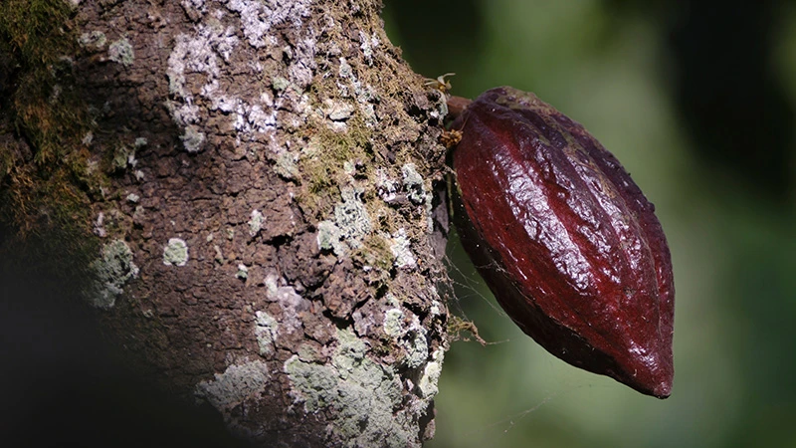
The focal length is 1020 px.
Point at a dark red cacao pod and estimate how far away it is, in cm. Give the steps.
Position in the image: (566, 239)
Edges: (477, 99), (665, 397)
Apparent size = √((665 - 477)² + (397 - 99)²) = 352 px
Actual size ≈ 16.5 cm
Distance from the camera = focal length · actual size / apparent size = 1020 · 16.5 / 352 = 47.8 cm
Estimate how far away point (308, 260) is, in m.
0.41
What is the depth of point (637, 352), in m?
0.47
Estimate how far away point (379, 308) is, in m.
0.42
